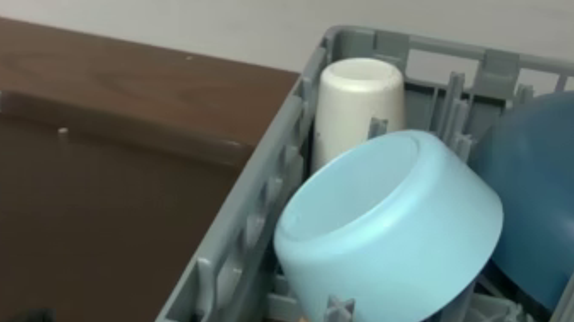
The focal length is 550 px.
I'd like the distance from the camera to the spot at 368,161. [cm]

28.6

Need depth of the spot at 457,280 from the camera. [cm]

23.1

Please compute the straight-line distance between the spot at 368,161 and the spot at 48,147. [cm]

28.8

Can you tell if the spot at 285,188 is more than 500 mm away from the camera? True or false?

False.

